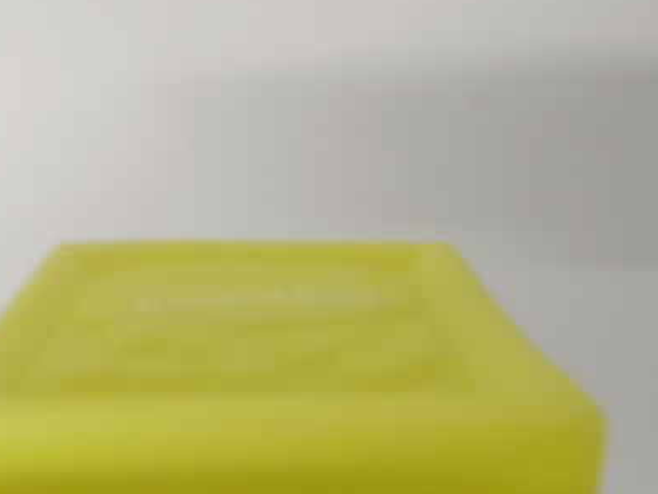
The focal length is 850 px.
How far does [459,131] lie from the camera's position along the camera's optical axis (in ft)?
0.839

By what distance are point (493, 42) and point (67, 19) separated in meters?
0.121

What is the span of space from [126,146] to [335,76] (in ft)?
0.214

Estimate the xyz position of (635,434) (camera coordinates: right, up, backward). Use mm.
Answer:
(99, -61, -282)

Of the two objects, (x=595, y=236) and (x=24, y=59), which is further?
(x=595, y=236)

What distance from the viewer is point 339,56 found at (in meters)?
0.248

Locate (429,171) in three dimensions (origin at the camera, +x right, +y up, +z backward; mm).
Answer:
(30, 22, -258)

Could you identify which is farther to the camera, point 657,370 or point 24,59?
point 657,370

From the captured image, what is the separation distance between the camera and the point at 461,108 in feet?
0.834

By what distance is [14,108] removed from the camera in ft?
0.807

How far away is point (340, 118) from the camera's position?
0.829 feet

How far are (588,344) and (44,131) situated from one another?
180mm

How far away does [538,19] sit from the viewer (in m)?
0.249

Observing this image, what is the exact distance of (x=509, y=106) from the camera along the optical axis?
255mm

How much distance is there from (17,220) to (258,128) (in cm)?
7.9

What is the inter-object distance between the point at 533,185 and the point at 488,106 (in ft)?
0.091

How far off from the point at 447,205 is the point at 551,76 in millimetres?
46

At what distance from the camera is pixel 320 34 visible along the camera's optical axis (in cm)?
24.7

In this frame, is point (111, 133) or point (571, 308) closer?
point (111, 133)

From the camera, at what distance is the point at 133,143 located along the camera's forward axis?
0.251 m

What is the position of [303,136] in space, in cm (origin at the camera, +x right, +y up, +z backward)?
(-0.8, 3.3, -25.3)
